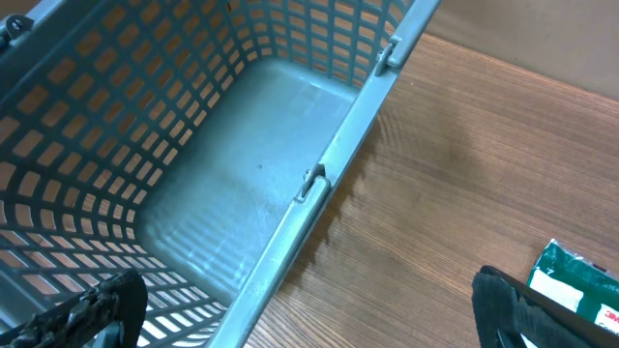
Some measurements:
Prompt: Left or right: which way must the jaws travel to line up with the basket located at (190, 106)?
A) right
B) left
Response: B

Prompt: What is the remaining forward travel for the fingers to reach the basket?
A) 58.1cm
B) 37.4cm
Response: B

